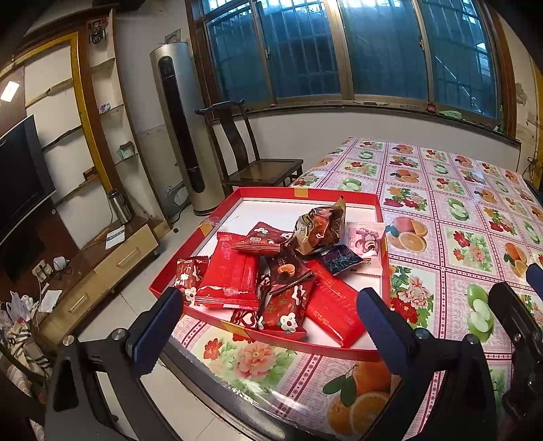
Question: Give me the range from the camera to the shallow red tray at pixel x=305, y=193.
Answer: 363 mm

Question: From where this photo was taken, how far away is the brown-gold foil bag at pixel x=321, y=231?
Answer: 223 mm

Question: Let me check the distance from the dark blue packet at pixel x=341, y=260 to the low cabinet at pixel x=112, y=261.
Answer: 1573 mm

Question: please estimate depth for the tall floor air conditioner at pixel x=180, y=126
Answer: 1505 mm

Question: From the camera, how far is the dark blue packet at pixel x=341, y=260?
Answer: 221 mm

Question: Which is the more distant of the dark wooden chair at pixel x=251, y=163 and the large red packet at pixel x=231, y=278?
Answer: the dark wooden chair

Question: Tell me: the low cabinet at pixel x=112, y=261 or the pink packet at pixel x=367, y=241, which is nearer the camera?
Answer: the pink packet

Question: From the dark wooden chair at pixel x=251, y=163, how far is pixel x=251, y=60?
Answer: 1017 mm

